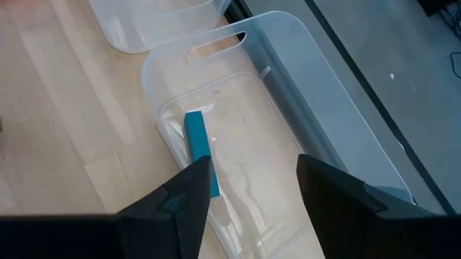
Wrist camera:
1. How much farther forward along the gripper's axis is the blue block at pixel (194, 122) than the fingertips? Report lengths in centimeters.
9.2 centimeters
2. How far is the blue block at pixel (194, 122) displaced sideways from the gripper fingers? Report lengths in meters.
0.042 meters left
